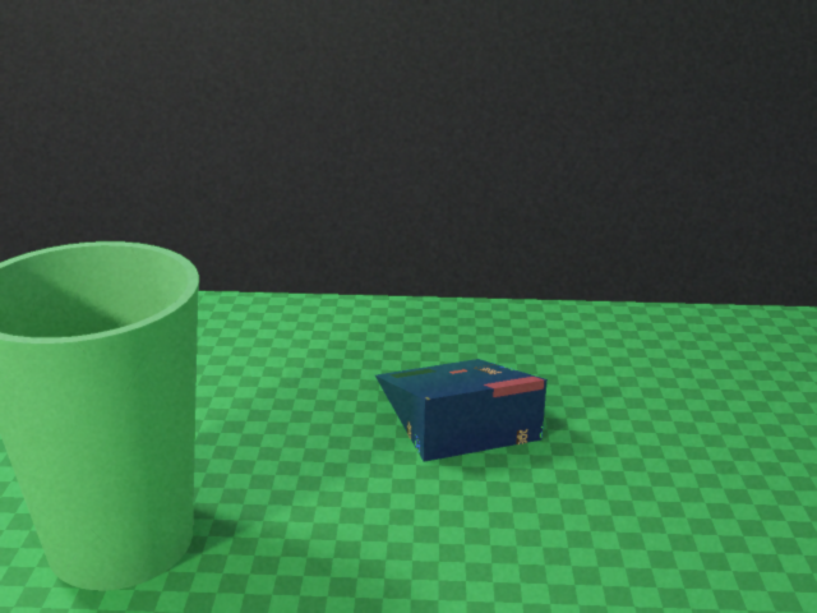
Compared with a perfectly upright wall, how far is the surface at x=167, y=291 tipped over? 6°.
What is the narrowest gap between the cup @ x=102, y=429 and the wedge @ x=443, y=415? 87 mm.
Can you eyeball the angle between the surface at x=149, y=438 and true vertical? 6°.
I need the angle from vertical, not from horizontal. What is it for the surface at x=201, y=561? 90°.
